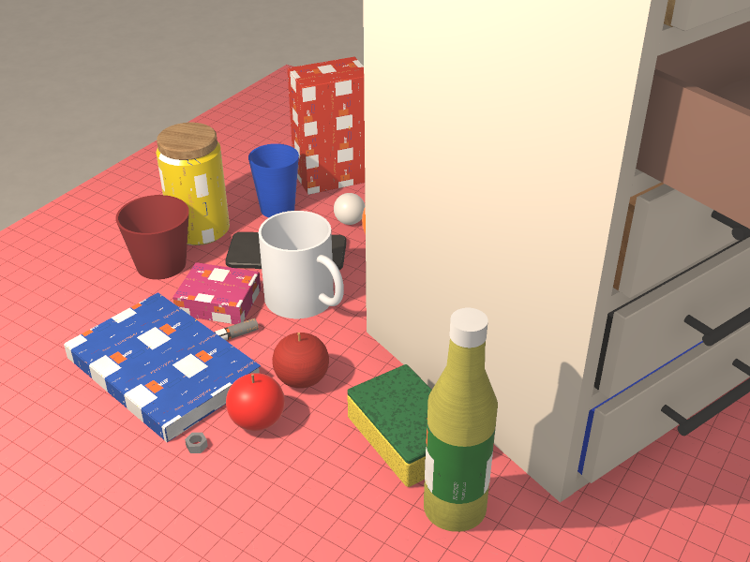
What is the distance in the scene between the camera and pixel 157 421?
0.954 meters

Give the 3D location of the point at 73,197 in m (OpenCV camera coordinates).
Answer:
(-0.427, -0.119, 1.331)

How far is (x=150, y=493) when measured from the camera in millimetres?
908

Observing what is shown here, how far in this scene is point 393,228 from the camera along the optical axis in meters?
0.961

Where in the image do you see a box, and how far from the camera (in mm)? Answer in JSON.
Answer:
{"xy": [328, 123], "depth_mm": 1280}

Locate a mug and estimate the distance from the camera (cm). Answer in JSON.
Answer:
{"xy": [298, 271], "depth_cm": 107.4}

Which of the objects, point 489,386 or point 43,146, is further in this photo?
point 43,146

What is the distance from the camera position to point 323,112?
4.159ft

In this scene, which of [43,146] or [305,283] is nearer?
[305,283]

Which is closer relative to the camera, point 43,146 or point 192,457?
point 192,457

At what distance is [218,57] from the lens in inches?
144.60

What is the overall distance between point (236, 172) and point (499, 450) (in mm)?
637

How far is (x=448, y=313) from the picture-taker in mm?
935

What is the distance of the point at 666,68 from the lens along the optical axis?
73.6cm

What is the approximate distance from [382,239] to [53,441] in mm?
396

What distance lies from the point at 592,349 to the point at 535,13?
279mm

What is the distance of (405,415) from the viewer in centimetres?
93.3

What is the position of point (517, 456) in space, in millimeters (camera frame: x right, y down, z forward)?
(141, 174, 930)

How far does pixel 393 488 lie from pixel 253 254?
1.363 feet
